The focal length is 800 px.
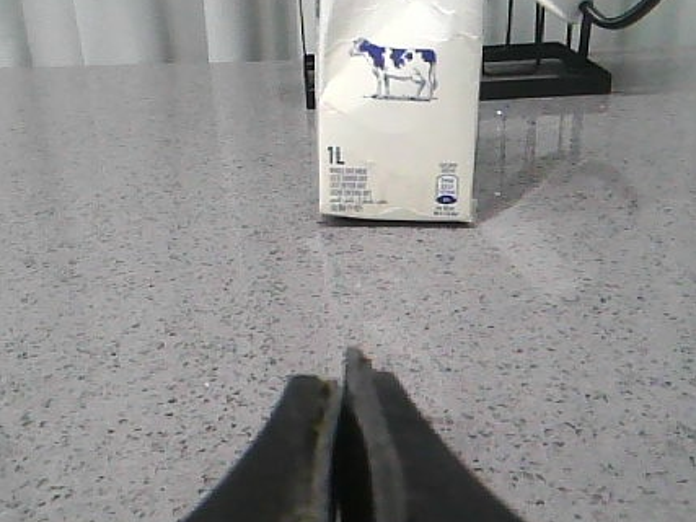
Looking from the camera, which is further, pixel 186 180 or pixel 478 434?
pixel 186 180

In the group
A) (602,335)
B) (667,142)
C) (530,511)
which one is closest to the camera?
(530,511)

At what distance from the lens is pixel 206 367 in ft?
0.92

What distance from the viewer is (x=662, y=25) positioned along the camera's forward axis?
748mm

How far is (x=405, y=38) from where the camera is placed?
0.34m

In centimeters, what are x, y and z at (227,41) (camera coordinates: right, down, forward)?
(-11.3, -20.5, 74.2)

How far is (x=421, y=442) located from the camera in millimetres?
95

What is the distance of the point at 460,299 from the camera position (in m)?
0.32

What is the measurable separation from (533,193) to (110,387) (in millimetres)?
243

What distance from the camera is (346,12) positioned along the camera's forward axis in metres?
0.34

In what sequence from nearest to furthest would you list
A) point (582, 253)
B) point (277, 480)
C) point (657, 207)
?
point (277, 480), point (582, 253), point (657, 207)

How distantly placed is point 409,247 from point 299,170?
12.6 centimetres

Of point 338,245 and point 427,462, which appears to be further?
point 338,245

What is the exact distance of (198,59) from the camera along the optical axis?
76.6cm

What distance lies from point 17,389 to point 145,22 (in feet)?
1.79

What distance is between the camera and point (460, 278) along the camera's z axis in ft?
1.09

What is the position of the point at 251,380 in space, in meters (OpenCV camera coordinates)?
(-0.033, 0.041, 0.271)

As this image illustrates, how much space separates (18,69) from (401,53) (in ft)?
1.73

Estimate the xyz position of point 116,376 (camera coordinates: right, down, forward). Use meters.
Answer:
(-0.080, 0.040, 0.277)

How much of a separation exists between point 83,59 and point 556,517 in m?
0.67

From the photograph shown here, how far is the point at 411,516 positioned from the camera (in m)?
0.08

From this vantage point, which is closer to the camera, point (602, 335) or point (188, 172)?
point (602, 335)

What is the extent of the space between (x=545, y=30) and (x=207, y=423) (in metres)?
0.60
